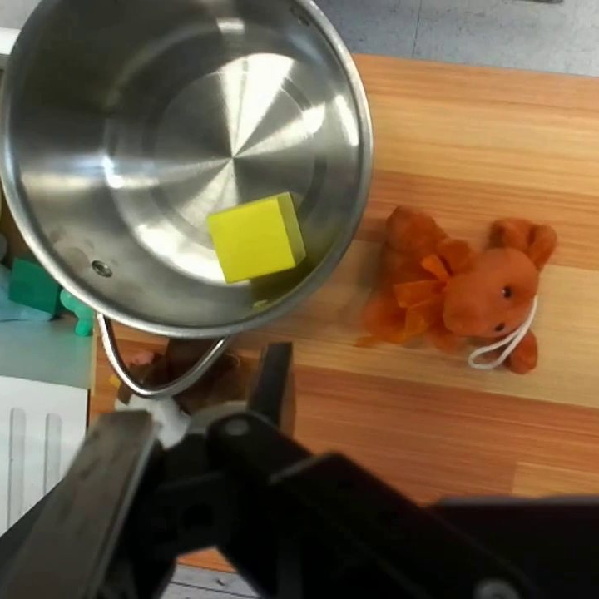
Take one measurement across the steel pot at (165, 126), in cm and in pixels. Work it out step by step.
Real size ≈ 13.0 cm
Edges: (32, 251), (340, 38)
Apparent size = √((340 − 32)² + (251 − 38)²) = 374 px
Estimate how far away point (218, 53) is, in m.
0.256
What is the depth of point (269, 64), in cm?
25.3
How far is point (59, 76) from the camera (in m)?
0.230
